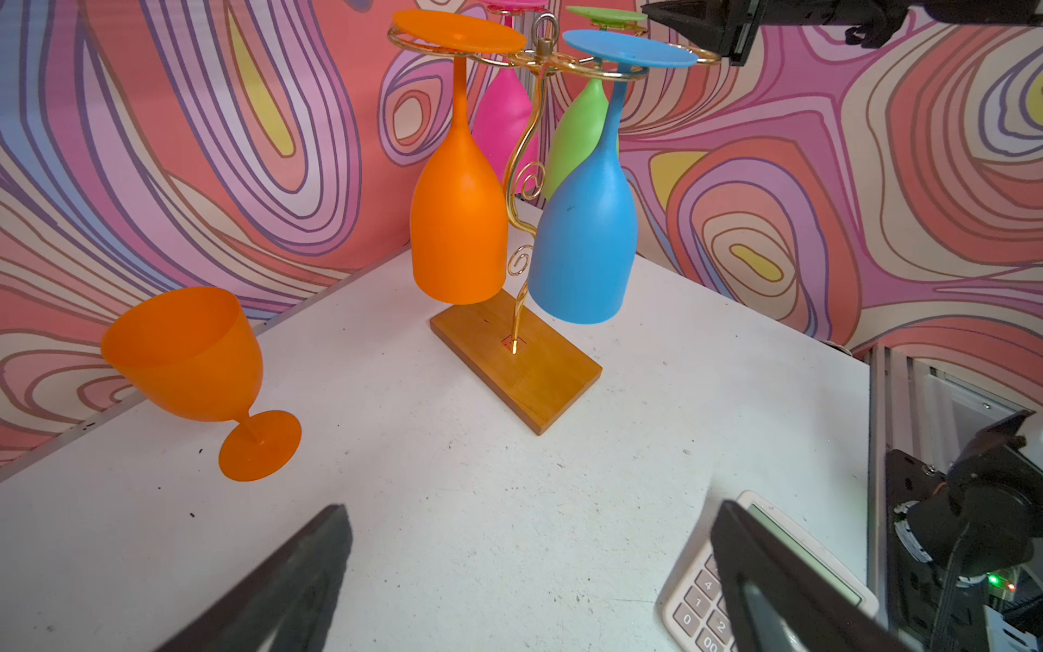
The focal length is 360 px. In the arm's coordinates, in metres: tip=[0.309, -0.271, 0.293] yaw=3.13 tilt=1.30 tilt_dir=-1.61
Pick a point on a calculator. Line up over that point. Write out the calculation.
Calculator: pixel (697, 621)
Where the gripper would land: below the image
Gap right in the image ≈ 0.172 m
Gap up in the image ≈ 0.031 m
Image right, in the arm's axes = (cos(yaw), sin(yaw)) = (cos(3.13), sin(3.13)) = (-1.000, 0.012)
Image up, in the arm's axes = (-sin(yaw), cos(yaw)) = (-0.012, -1.000)
Move = gap right × image right + gap up × image up = 0.172 × (-1.000, 0.012) + 0.031 × (-0.012, -1.000) = (-0.172, -0.029) m
New position = tip + move = (0.309, -0.271) + (-0.172, -0.029) = (0.137, -0.300) m
Distance to move = √((-0.172)² + (-0.029)²) = 0.174 m
Already lined up (within 0.02 m)? 0.174 ≥ 0.02, so no
